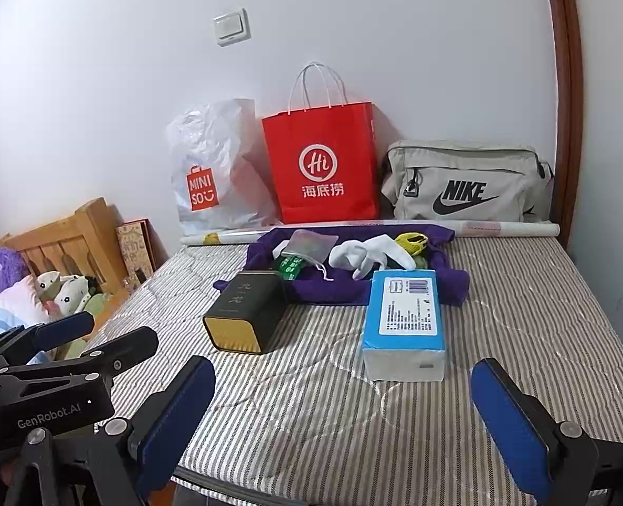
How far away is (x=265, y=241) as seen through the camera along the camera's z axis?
66.9cm

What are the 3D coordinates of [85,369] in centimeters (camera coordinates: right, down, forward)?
(-11.3, 5.4, 12.3)

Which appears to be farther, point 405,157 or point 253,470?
point 405,157

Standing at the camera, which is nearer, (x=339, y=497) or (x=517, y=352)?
(x=339, y=497)

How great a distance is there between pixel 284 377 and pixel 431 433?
0.622 ft

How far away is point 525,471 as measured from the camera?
0.191 feet

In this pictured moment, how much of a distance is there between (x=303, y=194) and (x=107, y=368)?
2.100ft

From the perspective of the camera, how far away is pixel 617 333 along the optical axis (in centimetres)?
42.0

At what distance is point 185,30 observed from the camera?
682 mm

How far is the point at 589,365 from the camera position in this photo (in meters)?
0.278

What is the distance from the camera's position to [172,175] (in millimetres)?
771

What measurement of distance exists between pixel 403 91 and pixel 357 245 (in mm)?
430

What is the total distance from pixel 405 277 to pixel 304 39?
60.4cm

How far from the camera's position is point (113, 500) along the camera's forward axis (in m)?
0.044

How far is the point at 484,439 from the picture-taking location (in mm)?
251

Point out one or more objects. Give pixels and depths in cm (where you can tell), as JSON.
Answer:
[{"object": "blue tissue pack", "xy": [405, 321], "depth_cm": 34.7}, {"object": "purple cloth", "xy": [315, 287], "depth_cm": 49.2}, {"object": "small mesh drawstring pouch", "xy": [310, 245]}]

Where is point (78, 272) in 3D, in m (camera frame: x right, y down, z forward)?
(-1.086, 0.072, 1.214)

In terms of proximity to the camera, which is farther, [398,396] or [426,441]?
[398,396]
